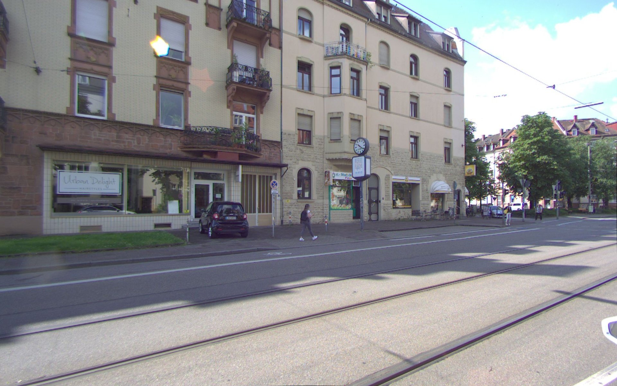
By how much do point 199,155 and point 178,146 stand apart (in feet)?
4.43

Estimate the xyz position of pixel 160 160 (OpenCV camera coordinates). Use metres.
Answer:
(-7.65, -1.70, 16.05)

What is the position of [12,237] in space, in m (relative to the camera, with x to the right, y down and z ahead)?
(-10.18, 1.39, 10.80)

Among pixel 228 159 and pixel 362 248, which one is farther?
pixel 228 159

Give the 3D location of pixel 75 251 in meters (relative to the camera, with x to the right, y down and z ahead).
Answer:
(-7.01, 1.59, 9.40)

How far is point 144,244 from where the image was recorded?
34.8ft

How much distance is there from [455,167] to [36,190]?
3160 cm

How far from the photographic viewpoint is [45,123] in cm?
1354

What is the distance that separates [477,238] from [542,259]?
5708 mm

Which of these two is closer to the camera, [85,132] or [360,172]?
[85,132]

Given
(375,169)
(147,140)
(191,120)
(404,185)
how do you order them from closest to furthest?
(147,140) < (191,120) < (375,169) < (404,185)

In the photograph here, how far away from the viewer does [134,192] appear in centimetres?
1997

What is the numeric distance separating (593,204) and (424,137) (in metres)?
51.6

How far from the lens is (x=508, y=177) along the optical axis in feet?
146

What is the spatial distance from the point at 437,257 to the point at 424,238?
5894 millimetres

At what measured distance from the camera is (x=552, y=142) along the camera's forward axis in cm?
4015

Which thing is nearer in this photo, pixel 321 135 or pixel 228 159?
pixel 228 159

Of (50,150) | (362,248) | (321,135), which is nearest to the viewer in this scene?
(362,248)

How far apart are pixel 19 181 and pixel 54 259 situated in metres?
7.32

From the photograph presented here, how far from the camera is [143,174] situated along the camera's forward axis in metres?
20.5

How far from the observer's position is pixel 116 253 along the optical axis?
9388mm

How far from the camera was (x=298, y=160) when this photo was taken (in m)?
20.8

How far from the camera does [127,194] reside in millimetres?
18708
